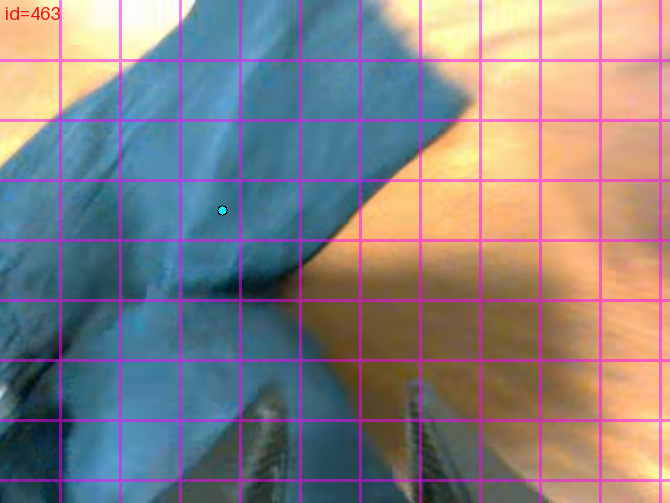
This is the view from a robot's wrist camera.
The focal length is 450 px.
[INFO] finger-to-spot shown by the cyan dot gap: 0.299 meters
